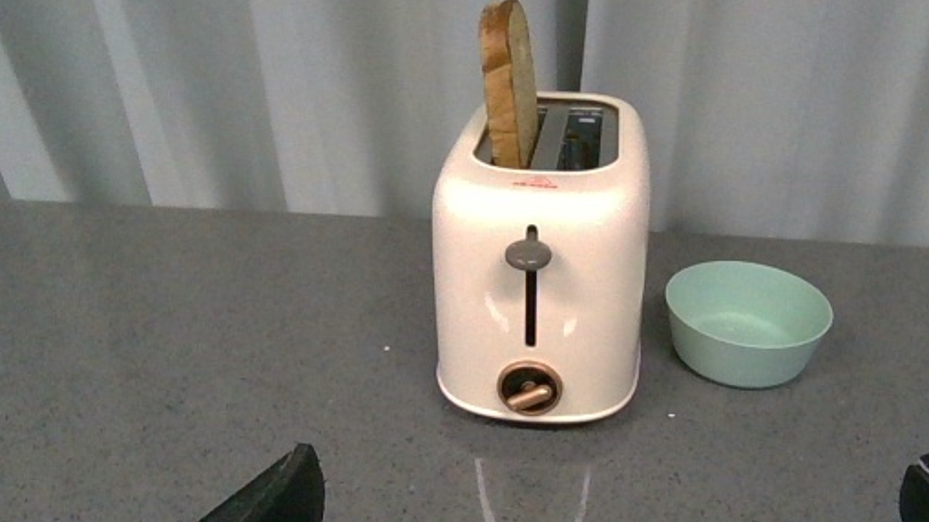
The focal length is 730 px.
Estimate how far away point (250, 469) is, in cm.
43.7
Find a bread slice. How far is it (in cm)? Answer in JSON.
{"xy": [508, 61], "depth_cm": 42.3}
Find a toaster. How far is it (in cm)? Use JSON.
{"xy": [539, 247], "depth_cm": 38.1}
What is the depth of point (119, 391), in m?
0.503
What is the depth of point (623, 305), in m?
0.421
